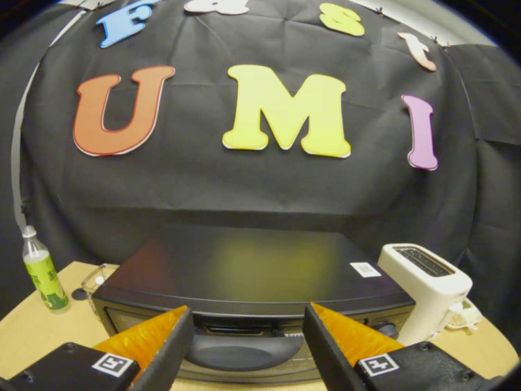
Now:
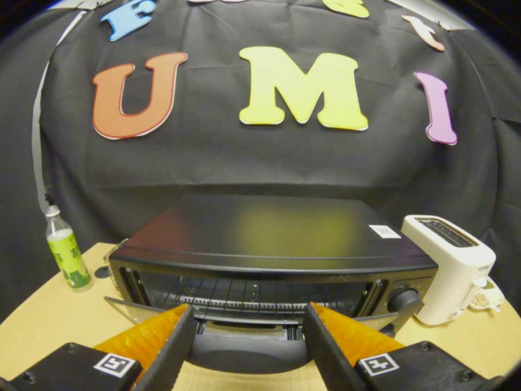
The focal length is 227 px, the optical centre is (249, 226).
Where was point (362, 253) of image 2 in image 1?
[342, 293]
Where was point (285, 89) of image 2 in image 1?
[270, 113]
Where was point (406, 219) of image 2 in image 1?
[384, 248]
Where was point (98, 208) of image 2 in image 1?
[74, 226]
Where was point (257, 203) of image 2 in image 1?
[237, 236]
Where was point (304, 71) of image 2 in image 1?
[291, 94]
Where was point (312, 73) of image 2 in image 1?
[299, 96]
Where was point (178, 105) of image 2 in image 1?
[161, 124]
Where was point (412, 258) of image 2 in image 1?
[390, 297]
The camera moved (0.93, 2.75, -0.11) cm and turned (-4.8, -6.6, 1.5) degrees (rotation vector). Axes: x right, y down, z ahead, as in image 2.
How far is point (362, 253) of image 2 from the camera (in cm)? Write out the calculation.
In image 1: (342, 293)
Lens distortion: too large to triangulate
Estimated depth ≈ 19.2 cm
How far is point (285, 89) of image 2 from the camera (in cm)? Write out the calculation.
In image 1: (270, 113)
Lens distortion: too large to triangulate
Estimated depth ≈ 48.4 cm
